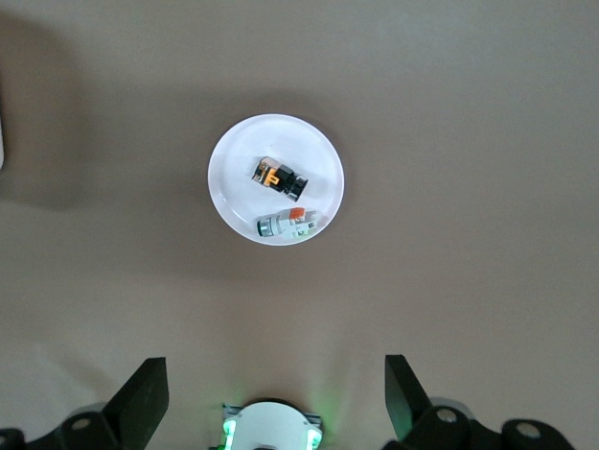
Which one is more distant from the lens: the spot at (57,431) or the spot at (549,245)? Answer: The spot at (549,245)
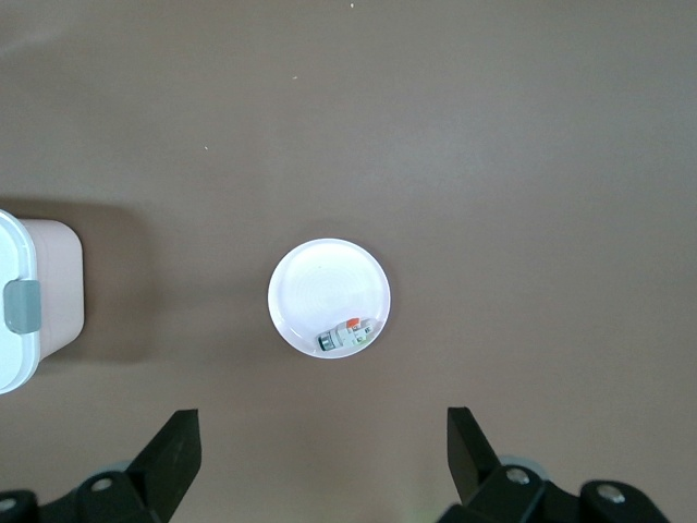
Which one is more distant from the lens: the spot at (424,291) or the spot at (615,498)? Answer: The spot at (424,291)
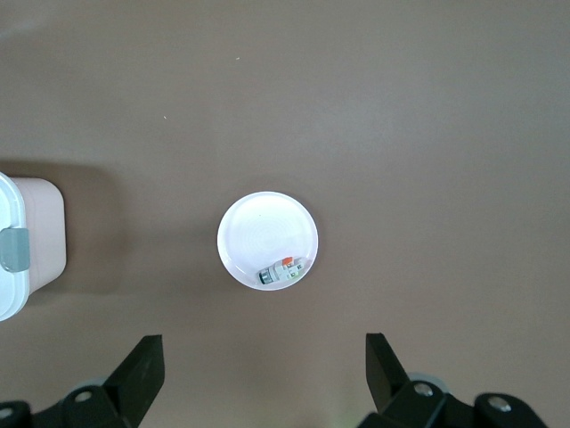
Which one is more distant from the lens: the spot at (132,413) or the spot at (135,70)? Answer: The spot at (135,70)
